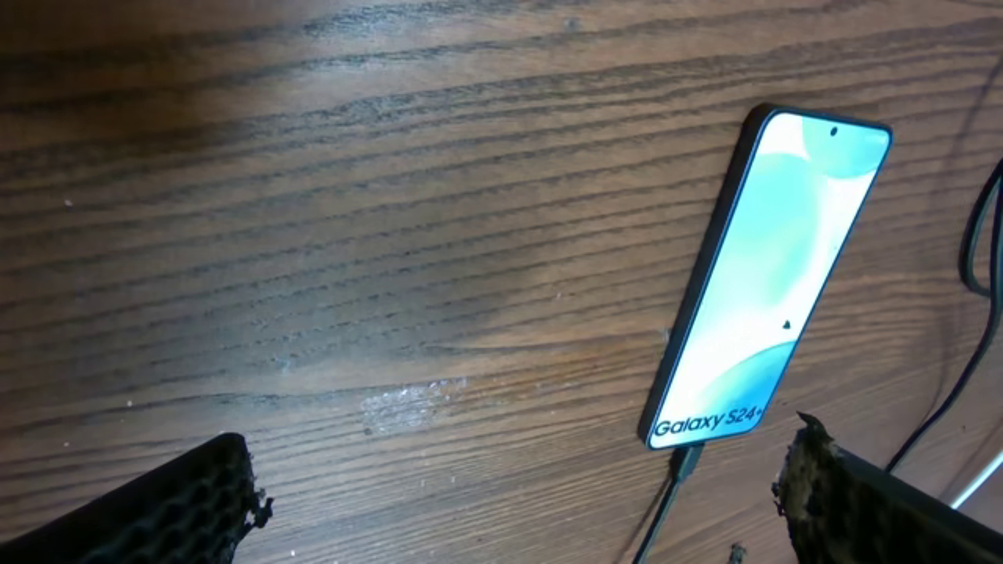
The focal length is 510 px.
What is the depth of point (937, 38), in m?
0.201
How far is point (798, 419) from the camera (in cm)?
29.9
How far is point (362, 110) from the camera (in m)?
0.131
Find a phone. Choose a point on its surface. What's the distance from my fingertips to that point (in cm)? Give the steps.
Where the fingertips would meet: at (497, 464), depth: about 9.5 cm
Phone: at (809, 155), depth: about 19.0 cm
Ahead = object depth - fingertip depth = 19.0 - 9.5 = 9.5 cm
Right of the fingertips: about 11.6 cm
Down from the fingertips: about -8.2 cm
Straight-line distance = sqrt(ahead^2 + right^2 + down^2) = sqrt(9.5^2 + 11.6^2 + (-8.2)^2) = 17.1 cm
